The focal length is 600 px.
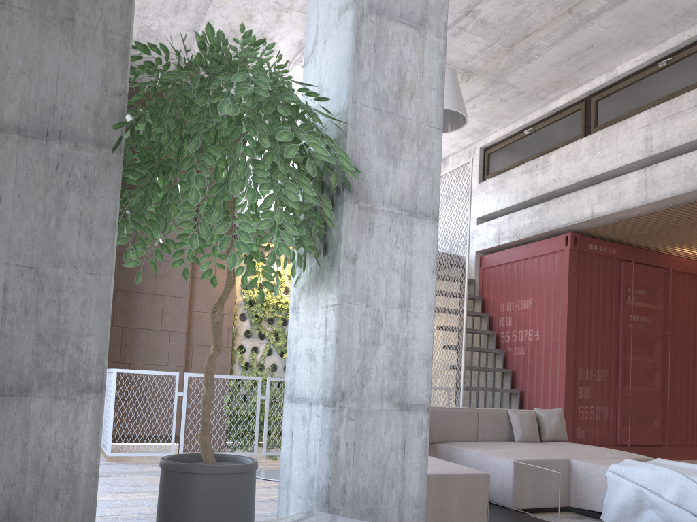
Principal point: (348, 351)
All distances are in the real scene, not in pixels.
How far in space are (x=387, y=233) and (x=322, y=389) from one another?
0.62m

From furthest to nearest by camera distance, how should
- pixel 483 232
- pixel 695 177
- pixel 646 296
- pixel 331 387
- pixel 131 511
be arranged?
pixel 483 232 > pixel 646 296 > pixel 695 177 > pixel 131 511 > pixel 331 387

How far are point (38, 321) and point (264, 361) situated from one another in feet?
25.7

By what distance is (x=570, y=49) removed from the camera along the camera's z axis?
717 cm

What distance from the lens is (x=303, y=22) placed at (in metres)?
6.91

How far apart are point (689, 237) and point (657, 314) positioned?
1.19 m

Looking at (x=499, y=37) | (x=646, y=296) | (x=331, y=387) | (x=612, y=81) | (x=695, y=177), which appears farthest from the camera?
(x=646, y=296)

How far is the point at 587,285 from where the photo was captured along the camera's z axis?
8.26 m

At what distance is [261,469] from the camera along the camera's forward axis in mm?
6489

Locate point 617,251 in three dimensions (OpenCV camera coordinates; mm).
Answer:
(3828, -1423, 8509)

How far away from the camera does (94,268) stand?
68.6 inches

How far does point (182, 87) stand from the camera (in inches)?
76.8

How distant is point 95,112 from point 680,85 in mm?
7151

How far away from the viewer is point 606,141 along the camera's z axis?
7528 millimetres

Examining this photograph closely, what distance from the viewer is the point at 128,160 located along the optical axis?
200 cm

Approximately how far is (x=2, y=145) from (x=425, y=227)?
4.57ft

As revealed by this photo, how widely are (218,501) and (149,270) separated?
717cm

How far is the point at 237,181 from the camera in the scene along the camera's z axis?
5.86 feet

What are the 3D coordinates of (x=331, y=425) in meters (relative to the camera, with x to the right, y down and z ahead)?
(-0.06, 0.26, 2.07)

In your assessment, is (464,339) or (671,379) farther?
(671,379)

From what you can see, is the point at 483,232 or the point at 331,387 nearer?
the point at 331,387

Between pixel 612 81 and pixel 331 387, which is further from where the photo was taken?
pixel 612 81

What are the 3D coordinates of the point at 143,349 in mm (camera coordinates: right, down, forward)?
(-2898, -16, 8430)
